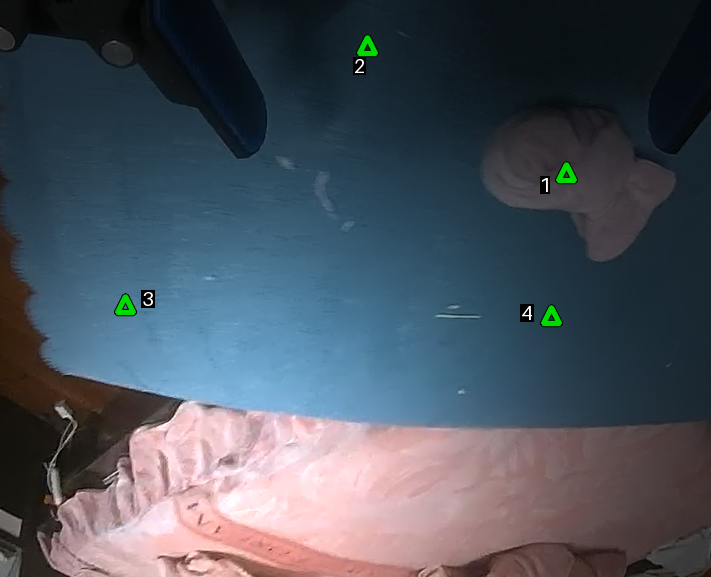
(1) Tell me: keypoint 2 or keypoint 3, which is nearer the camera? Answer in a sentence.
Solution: In the depth comparison of keypoint 2 and keypoint 3, the closer one is keypoint 2.
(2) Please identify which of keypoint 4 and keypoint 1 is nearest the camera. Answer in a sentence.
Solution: Of keypoint 1 and keypoint 4, the one nearer the lens is keypoint 1.
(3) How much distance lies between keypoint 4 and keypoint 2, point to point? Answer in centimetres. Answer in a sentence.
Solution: The distance separating keypoint 4 and keypoint 2 is roughly 15.7 cm.
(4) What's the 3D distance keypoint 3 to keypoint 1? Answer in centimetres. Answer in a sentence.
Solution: The 3D distance between keypoint 3 and keypoint 1 comes to 20.4 cm.
